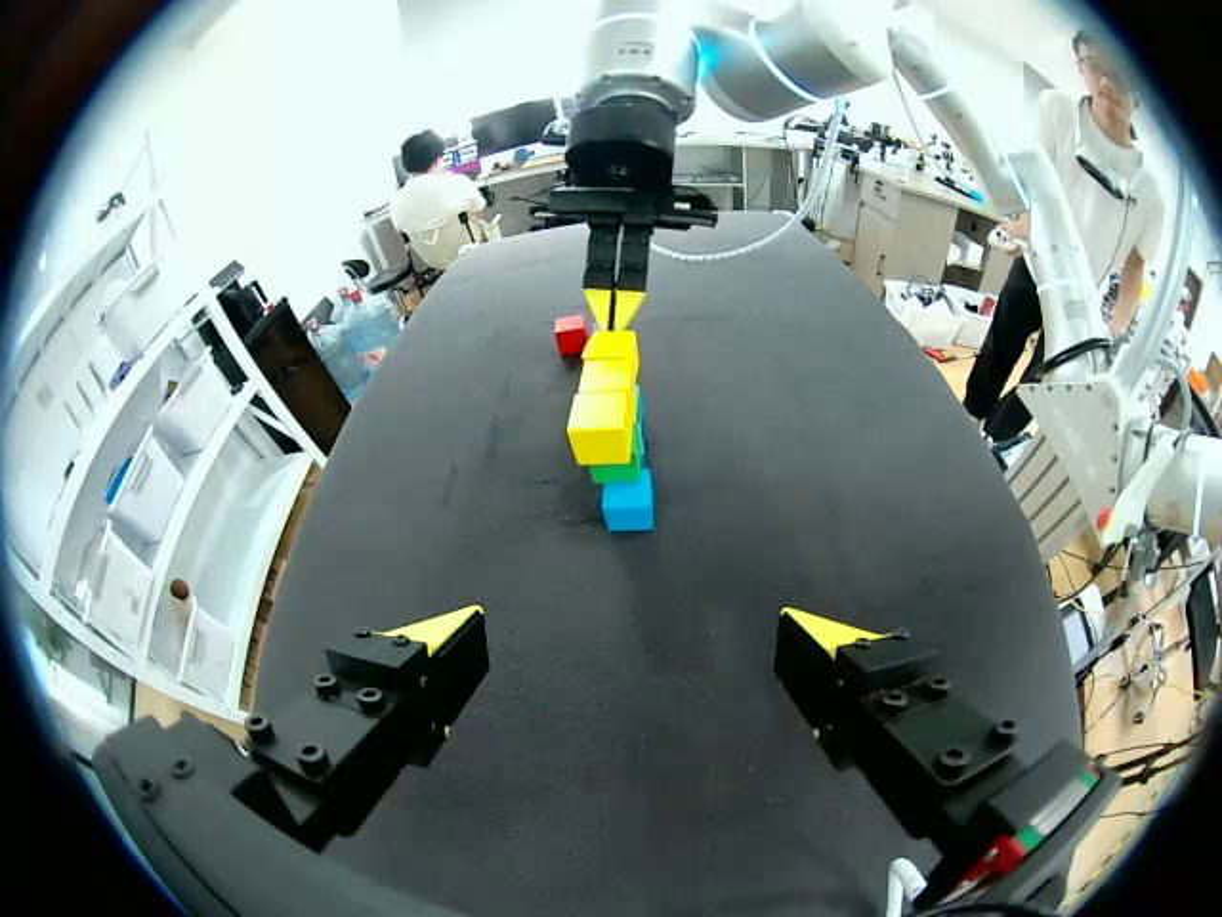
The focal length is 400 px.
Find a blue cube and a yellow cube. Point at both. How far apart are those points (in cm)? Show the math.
Blue cube: at (625, 501), depth: about 24.8 cm
Yellow cube: at (600, 419), depth: about 21.1 cm
Offset in the image plane: about 4.8 cm
Depth offset = 24.8 - 21.1 = 3.7 cm
Total distance = sqrt(offset in the image plane^2 + depth offset^2) = sqrt(4.8^2 + 3.7^2) = 6.1 cm
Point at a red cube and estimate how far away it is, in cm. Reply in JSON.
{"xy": [569, 329], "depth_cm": 38.2}
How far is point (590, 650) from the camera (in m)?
0.221
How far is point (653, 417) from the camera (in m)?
0.335
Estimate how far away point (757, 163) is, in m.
2.050
